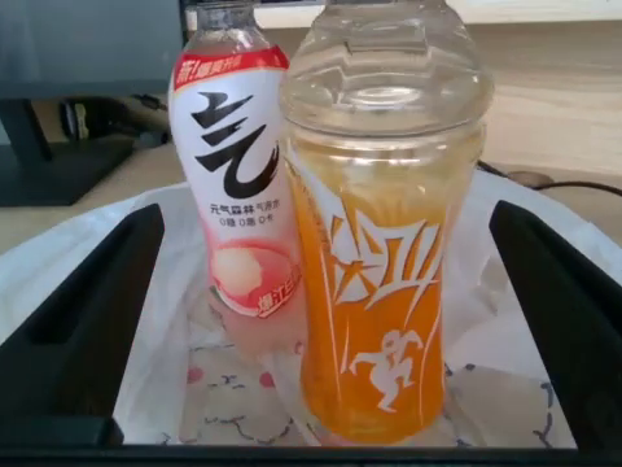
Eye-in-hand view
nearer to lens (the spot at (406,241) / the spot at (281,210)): spot at (406,241)
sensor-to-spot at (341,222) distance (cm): 14
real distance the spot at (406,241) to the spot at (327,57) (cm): 6
